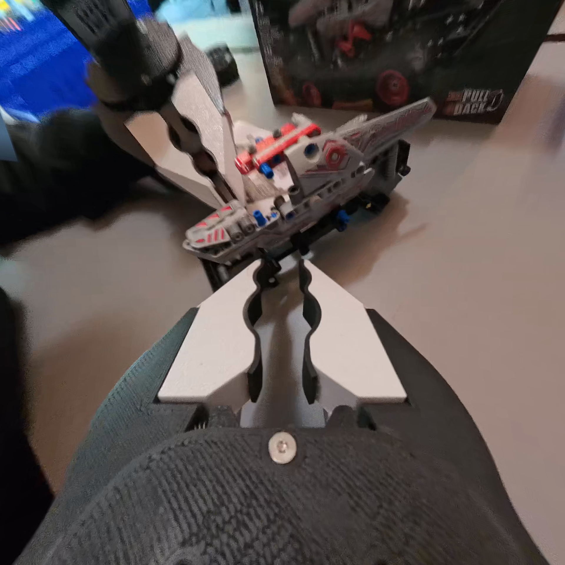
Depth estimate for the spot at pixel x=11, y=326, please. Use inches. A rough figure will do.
9 in.

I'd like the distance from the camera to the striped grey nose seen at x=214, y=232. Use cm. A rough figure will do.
About 14 cm.

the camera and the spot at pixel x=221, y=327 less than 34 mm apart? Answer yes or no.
No

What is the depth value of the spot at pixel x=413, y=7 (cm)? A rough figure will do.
I'd say 19 cm.

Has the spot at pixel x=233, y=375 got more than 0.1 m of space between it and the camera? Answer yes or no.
No

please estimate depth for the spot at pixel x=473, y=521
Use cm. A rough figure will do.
4 cm or so.

